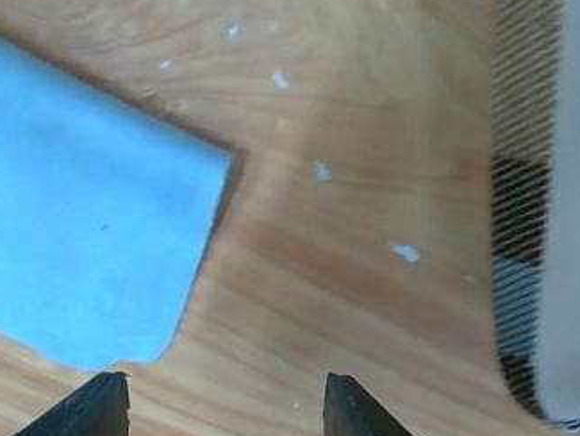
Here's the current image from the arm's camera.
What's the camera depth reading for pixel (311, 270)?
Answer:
~17.7 cm
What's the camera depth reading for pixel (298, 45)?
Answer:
~16.4 cm
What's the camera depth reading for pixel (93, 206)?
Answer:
~17.3 cm
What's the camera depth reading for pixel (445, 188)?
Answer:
~16.9 cm
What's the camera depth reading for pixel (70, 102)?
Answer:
~16.2 cm
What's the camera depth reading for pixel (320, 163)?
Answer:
~17.0 cm
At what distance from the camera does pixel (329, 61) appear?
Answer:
~16.4 cm
